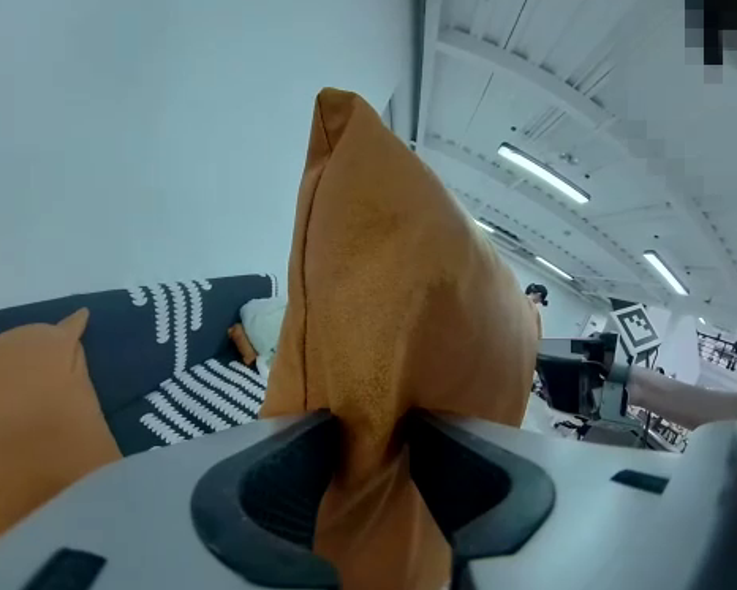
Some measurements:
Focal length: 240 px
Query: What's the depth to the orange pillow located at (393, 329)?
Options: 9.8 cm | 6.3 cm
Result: 9.8 cm
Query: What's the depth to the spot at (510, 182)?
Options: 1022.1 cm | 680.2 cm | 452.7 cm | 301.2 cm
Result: 301.2 cm
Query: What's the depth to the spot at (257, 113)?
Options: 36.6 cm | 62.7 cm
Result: 62.7 cm
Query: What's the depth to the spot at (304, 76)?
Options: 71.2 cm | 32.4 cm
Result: 71.2 cm
